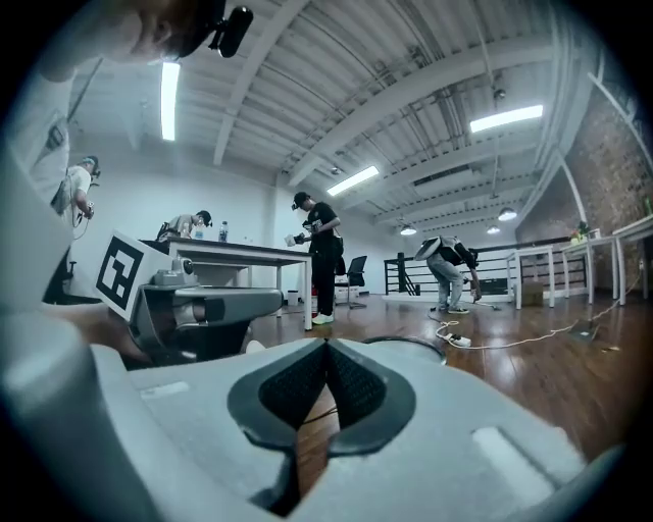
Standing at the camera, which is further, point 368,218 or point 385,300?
point 368,218

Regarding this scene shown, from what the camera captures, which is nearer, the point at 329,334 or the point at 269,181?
the point at 329,334

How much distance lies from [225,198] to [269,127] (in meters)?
1.528

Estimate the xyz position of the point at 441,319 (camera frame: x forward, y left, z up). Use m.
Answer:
(1.471, -1.286, -0.659)

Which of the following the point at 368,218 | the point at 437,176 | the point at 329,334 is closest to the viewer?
the point at 329,334

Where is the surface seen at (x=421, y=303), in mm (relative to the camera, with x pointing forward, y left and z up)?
(2711, -1835, -814)

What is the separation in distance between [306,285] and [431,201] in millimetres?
4892

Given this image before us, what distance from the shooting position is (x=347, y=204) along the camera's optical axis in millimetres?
4385

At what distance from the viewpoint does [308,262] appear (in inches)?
59.11

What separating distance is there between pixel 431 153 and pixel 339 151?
1.934 meters

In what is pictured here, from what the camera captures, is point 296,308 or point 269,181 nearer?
point 296,308

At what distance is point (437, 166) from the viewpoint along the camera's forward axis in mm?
2528

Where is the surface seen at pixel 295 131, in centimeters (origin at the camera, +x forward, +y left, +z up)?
(216.4, 56.9, 226.3)

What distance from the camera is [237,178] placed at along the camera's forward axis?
8.765 ft

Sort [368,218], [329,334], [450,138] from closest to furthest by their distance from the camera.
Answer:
[329,334]
[450,138]
[368,218]

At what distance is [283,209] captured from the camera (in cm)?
316.1

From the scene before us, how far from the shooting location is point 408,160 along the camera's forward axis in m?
2.785

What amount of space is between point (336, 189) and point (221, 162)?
2434 mm

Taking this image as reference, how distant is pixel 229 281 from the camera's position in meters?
2.457

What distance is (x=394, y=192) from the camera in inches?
161.38

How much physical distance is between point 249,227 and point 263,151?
1582 mm

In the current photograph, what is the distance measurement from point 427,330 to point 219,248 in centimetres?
183.7

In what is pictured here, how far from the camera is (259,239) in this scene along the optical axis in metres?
2.986
